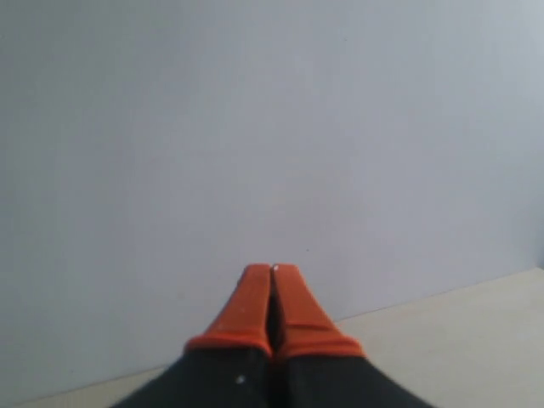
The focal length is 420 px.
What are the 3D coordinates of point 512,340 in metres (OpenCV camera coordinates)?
(0.436, 0.281, 0.764)

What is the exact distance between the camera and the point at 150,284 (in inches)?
25.72

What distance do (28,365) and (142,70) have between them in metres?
0.456

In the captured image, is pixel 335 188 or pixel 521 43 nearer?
pixel 335 188

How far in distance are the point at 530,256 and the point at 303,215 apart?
0.635 metres

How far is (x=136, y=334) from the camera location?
0.670m

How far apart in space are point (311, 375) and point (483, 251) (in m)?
0.990

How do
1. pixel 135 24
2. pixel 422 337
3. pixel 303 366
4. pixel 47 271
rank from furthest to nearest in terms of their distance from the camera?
pixel 422 337, pixel 47 271, pixel 135 24, pixel 303 366

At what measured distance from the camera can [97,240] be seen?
0.603 m

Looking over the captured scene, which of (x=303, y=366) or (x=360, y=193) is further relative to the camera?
(x=360, y=193)

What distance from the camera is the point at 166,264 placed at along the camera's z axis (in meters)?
0.654

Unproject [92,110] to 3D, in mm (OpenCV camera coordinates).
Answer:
(-233, -98, 552)

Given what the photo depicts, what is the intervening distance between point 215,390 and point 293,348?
19mm

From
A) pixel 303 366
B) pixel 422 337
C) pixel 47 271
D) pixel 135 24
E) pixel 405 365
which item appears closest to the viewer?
pixel 303 366

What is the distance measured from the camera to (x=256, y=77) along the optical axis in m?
0.625

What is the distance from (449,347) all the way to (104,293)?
0.588 meters

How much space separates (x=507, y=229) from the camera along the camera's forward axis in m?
0.944

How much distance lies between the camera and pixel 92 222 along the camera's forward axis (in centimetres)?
59.3

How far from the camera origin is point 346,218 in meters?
0.765

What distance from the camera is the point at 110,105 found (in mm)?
559

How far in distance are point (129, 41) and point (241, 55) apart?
154mm

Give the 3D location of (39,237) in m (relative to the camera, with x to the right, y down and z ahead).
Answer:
(-0.313, 0.071, 0.572)

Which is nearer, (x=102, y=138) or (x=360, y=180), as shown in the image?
(x=102, y=138)
